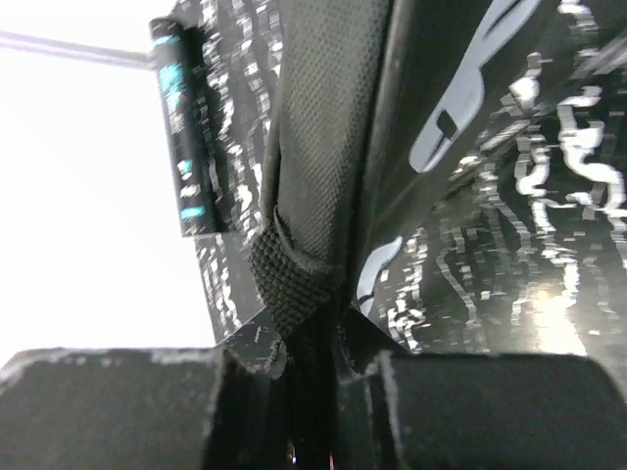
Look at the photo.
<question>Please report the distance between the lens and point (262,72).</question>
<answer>562 mm</answer>
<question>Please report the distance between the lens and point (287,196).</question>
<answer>87 mm</answer>
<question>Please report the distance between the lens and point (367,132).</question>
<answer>73 mm</answer>
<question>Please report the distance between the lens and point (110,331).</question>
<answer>714 mm</answer>
